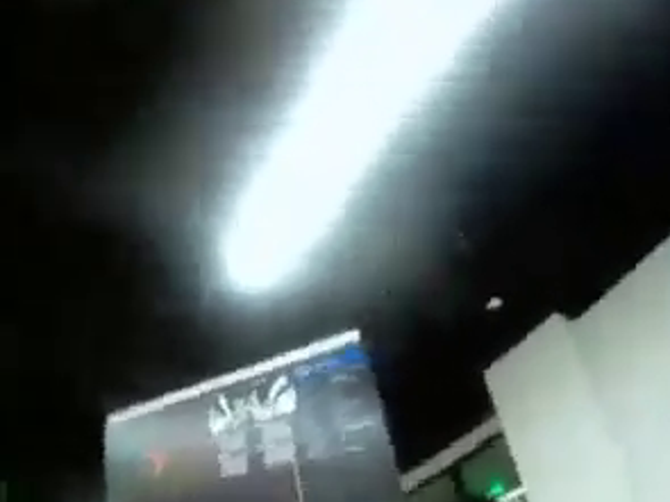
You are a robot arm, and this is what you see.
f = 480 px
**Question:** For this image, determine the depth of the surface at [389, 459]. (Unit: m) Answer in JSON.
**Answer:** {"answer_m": 0.70}

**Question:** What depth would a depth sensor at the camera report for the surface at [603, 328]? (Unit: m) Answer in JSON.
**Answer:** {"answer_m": 2.71}

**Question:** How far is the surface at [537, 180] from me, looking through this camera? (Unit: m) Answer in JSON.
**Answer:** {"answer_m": 2.25}

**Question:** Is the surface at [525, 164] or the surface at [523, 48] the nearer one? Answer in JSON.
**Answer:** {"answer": "surface at [523, 48]"}

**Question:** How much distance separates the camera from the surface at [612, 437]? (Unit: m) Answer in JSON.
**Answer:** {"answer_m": 2.27}

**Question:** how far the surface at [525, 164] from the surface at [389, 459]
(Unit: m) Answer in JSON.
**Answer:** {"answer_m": 1.87}

